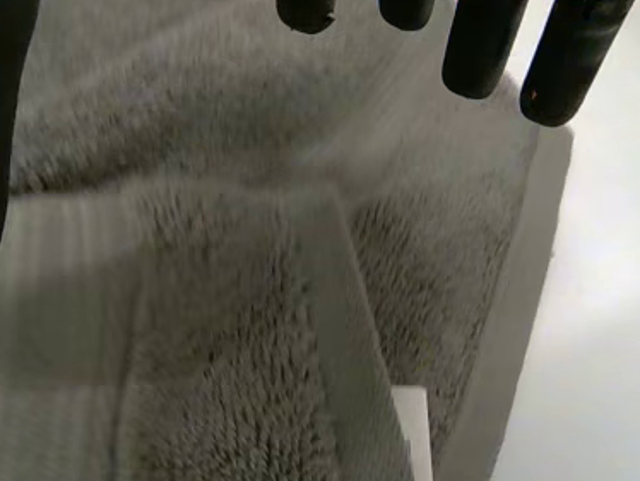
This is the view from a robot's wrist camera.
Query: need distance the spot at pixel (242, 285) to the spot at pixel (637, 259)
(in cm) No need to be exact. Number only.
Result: 20
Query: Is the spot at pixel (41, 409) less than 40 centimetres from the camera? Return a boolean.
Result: true
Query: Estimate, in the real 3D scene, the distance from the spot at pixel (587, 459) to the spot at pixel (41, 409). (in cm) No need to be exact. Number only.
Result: 18
